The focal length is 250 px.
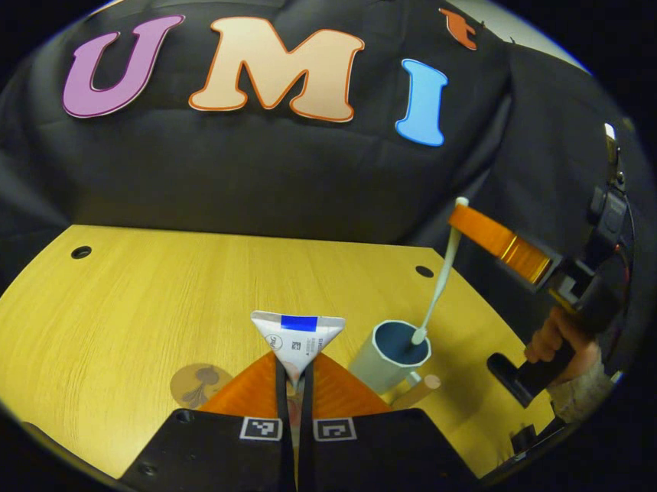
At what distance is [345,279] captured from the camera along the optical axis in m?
0.50

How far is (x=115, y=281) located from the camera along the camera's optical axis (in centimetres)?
30.6

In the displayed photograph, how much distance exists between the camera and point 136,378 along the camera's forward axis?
18.1cm

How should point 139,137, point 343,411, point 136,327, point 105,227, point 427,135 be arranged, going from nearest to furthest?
point 343,411, point 136,327, point 139,137, point 105,227, point 427,135

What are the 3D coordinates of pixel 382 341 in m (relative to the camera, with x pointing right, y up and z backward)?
(0.069, -0.132, -0.278)

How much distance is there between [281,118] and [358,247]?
0.41m

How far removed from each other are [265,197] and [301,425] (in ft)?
1.76

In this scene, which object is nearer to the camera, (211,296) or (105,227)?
(211,296)

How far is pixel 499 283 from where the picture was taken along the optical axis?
0.72 meters

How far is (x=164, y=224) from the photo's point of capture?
48.6 centimetres

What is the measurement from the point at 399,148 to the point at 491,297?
0.67 meters

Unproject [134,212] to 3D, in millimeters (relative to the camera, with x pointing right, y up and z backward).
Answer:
(-453, 97, -438)

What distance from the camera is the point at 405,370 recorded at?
220mm

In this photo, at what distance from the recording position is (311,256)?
555 mm

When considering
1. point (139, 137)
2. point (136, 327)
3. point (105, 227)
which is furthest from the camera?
point (105, 227)

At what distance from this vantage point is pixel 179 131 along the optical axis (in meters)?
0.39

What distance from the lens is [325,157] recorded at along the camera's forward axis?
1.767 ft

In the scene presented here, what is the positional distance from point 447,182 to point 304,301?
0.61 m

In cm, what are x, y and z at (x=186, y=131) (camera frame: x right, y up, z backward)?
(-28.7, 27.7, -39.6)

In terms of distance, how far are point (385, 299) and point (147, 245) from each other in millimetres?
518

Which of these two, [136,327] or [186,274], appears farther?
[186,274]

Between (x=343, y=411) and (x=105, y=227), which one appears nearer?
(x=343, y=411)

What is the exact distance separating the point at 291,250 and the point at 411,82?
602 millimetres
